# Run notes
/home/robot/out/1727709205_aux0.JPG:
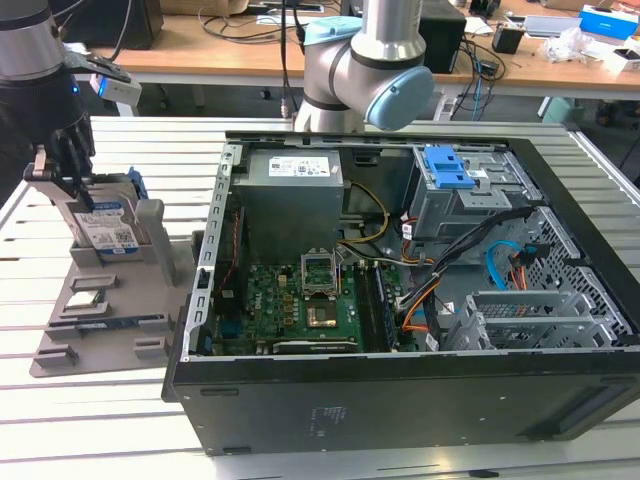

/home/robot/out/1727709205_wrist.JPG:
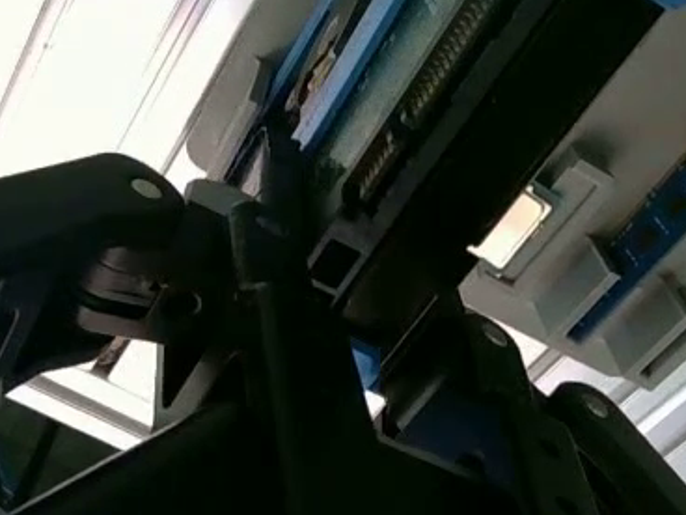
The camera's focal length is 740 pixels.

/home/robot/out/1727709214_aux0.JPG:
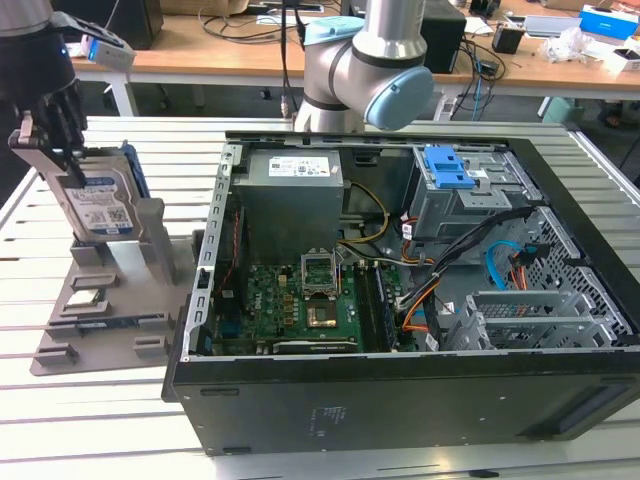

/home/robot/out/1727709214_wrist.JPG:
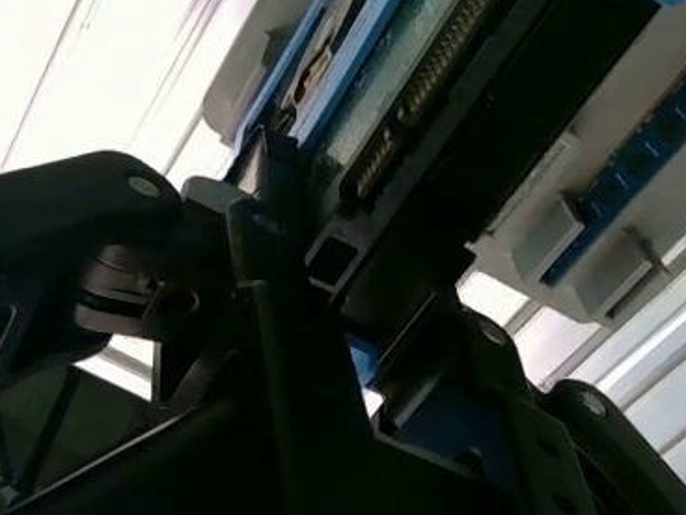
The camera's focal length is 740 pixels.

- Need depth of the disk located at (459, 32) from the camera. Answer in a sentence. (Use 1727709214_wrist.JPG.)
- The camera is separated from the disk located at (459, 32) by 10.8 centimeters.
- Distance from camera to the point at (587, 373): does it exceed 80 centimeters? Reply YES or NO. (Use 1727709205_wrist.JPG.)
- NO
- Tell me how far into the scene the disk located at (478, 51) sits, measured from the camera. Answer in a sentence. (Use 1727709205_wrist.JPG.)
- The disk located at (478, 51) is at a depth of 10.2 centimeters.
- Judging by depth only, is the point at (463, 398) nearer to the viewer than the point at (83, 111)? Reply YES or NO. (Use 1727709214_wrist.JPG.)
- YES
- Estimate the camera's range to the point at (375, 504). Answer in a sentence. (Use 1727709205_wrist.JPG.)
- The range from the camera to the point at (375, 504) is 7.3 centimeters.
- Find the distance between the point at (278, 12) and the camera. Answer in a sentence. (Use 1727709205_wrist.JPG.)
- The point at (278, 12) has a depth from the camera of 24.3 centimeters.
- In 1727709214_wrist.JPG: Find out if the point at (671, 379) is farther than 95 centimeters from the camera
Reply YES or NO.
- NO
